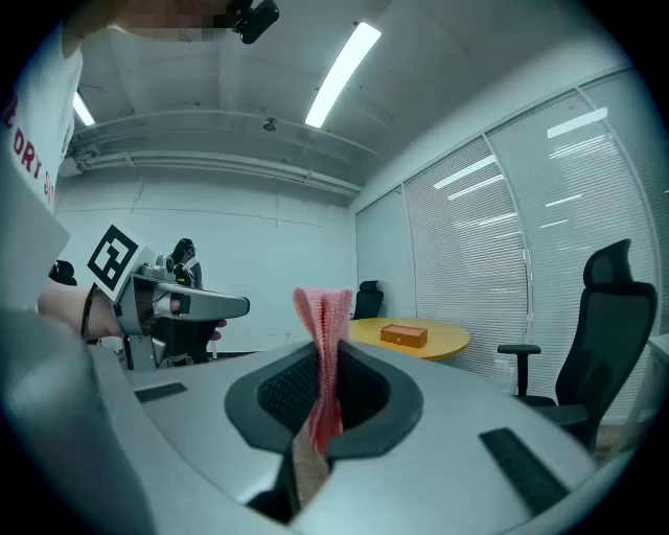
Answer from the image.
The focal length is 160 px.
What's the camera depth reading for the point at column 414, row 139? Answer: About 1.67 m
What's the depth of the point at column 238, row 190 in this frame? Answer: About 2.34 m
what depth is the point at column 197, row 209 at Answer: About 2.02 m
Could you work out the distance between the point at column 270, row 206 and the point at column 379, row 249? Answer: About 1.95 m
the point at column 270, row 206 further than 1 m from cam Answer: Yep
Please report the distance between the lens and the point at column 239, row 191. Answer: About 2.34 m
